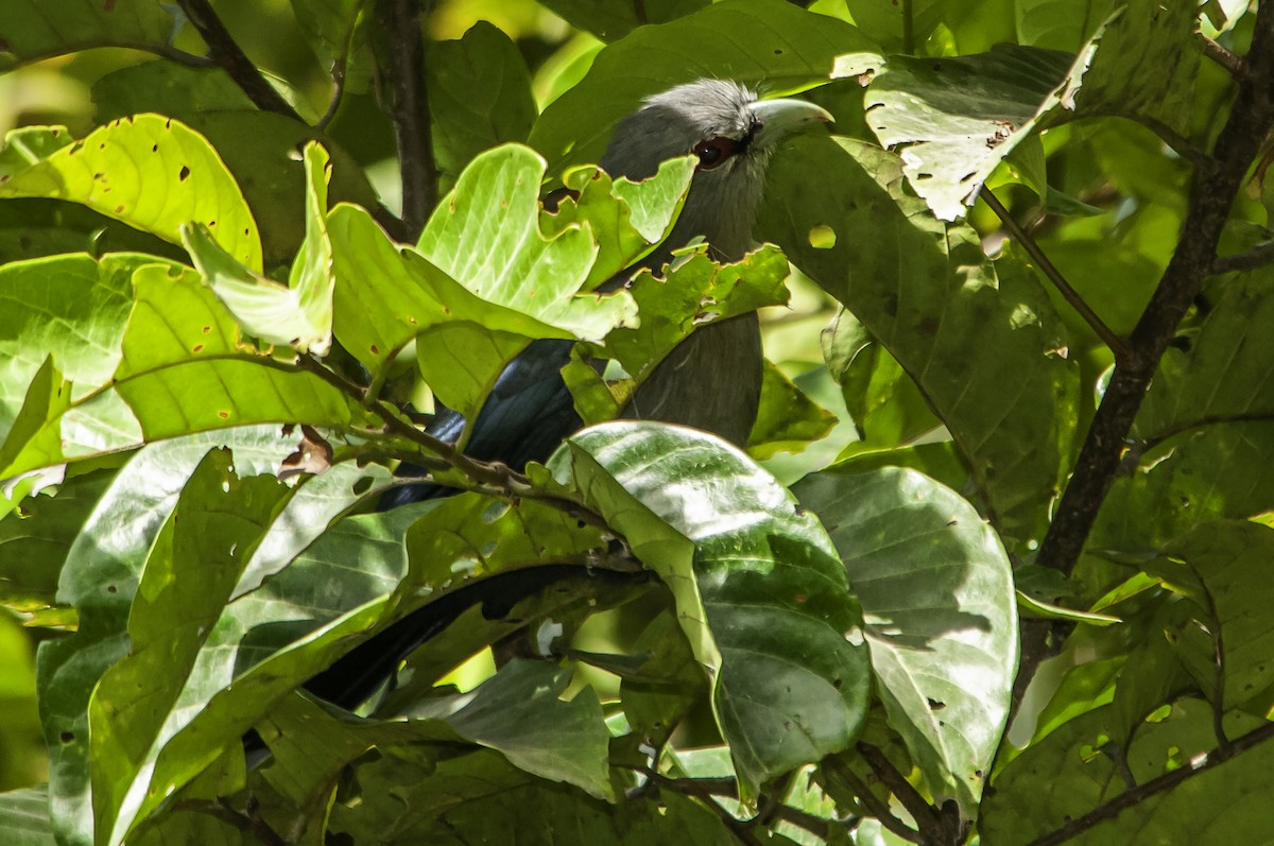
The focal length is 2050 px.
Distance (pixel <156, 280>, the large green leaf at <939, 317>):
0.30 m
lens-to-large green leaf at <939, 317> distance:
0.72 m
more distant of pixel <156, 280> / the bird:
the bird
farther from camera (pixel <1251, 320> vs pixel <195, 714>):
pixel <1251, 320>
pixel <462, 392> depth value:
0.58 m
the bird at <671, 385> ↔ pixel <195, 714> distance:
0.38 m
